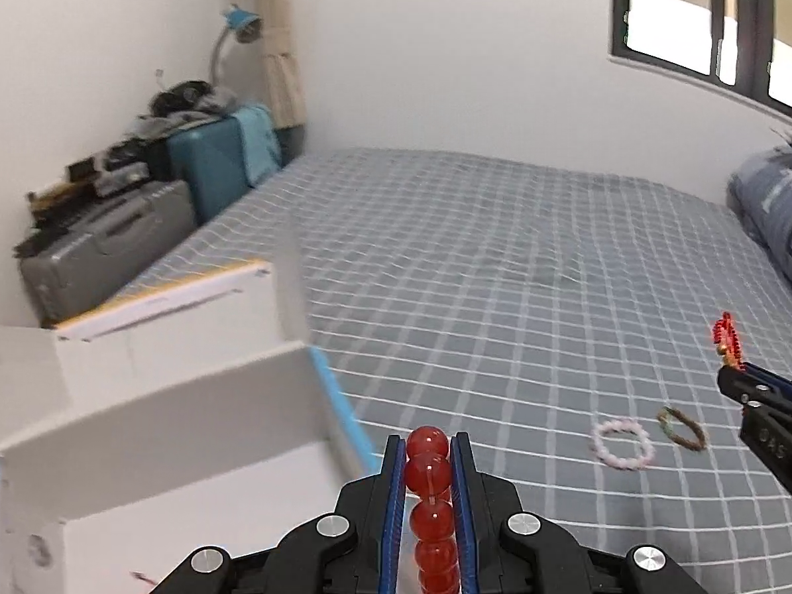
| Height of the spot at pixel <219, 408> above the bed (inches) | 3.4 |
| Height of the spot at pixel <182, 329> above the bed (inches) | 1.8 |
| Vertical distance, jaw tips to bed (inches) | 8.2 |
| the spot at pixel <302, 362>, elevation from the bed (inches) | 4.3 |
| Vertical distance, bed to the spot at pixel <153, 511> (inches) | 0.0 |
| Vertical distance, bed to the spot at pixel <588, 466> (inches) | 0.0 |
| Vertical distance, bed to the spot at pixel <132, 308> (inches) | 3.3 |
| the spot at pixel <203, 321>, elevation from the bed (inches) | 1.8 |
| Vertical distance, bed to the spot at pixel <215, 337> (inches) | 1.0 |
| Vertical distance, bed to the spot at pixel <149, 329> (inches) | 2.2 |
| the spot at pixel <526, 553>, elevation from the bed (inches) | 9.6 |
